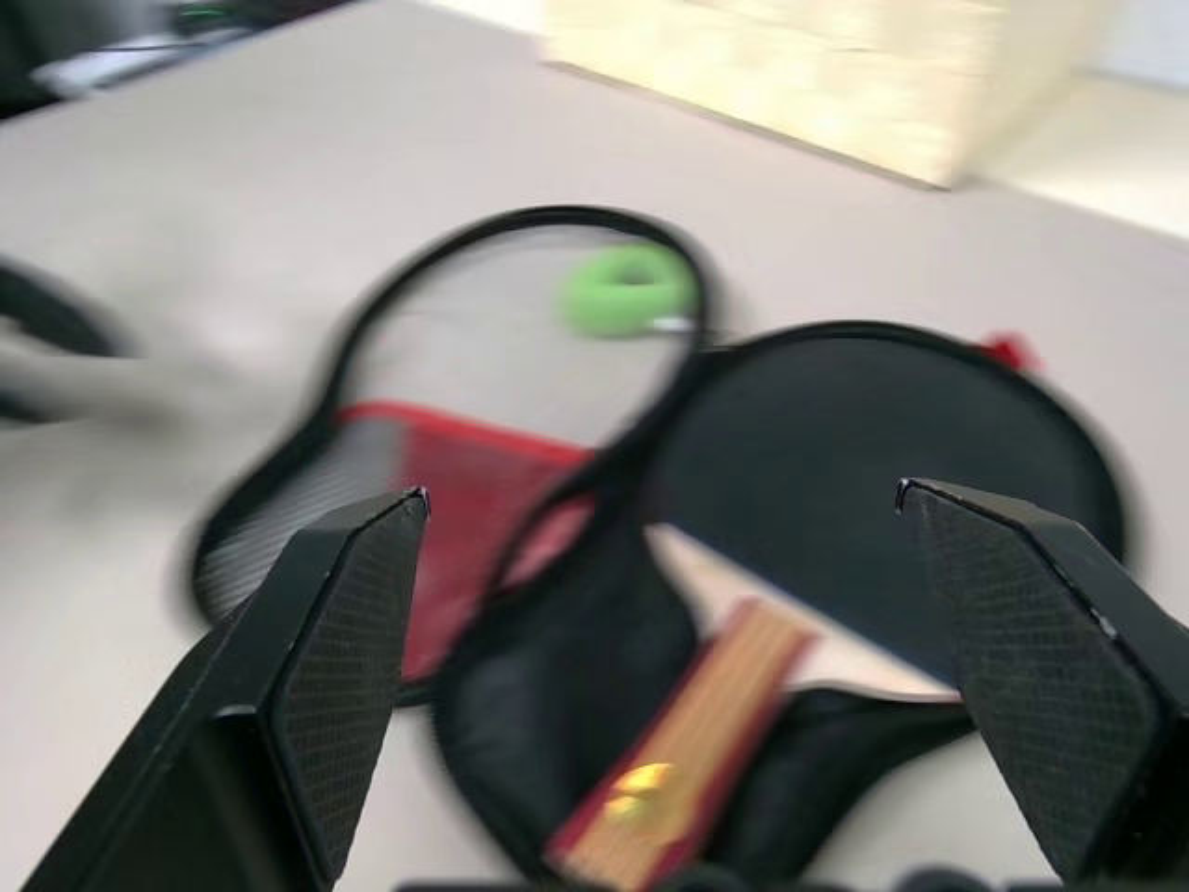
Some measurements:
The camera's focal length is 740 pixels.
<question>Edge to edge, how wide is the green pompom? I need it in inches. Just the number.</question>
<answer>2.3</answer>
